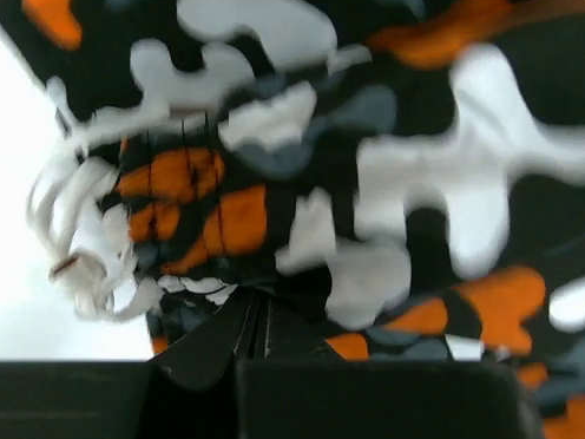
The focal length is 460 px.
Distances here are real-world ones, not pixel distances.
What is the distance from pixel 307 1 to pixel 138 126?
5.6cm

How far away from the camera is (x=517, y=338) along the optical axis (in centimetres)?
13.4

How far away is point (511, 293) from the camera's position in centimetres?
12.7

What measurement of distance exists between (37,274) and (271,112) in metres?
0.124

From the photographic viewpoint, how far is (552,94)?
0.350ft

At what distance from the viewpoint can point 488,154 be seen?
0.111 meters

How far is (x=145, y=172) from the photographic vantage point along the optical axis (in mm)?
127

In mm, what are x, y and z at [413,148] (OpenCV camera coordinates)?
(29, -17, 111)

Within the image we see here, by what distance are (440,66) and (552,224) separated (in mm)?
49

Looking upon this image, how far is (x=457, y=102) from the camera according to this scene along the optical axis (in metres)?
0.108

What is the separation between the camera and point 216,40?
122 mm

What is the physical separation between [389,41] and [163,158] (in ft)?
0.215

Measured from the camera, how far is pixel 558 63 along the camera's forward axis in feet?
0.342

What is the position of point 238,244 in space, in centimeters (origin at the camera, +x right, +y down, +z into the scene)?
(-1.4, 0.7, 12.1)

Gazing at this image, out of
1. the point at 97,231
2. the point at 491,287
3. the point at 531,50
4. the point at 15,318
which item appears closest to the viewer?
the point at 531,50

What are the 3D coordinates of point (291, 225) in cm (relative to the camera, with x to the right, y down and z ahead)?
(0.0, 0.2, 11.8)

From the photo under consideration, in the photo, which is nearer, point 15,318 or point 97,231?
point 97,231

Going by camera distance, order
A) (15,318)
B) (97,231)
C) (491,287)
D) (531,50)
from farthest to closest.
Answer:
(15,318) → (97,231) → (491,287) → (531,50)

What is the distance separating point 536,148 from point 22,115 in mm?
143

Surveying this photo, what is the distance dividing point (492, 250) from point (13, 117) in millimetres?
143

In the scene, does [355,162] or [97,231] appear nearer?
[355,162]

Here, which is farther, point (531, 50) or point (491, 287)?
point (491, 287)

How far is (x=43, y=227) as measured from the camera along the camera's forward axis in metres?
0.145
